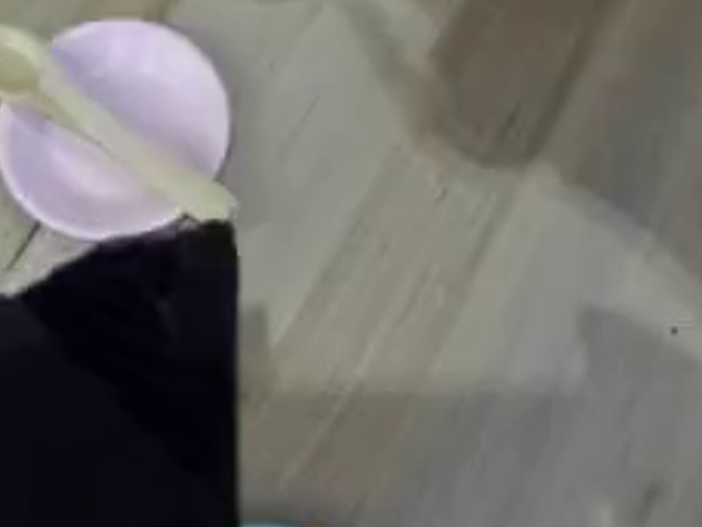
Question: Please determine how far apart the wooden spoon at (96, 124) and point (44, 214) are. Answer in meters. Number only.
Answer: 0.034

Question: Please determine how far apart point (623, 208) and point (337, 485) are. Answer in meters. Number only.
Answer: 0.130

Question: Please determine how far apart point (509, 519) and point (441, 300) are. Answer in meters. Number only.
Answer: 0.069

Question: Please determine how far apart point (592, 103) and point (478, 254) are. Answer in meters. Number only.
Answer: 0.067

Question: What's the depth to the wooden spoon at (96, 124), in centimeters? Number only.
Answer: 36.1

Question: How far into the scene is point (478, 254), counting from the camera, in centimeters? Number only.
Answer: 37.2

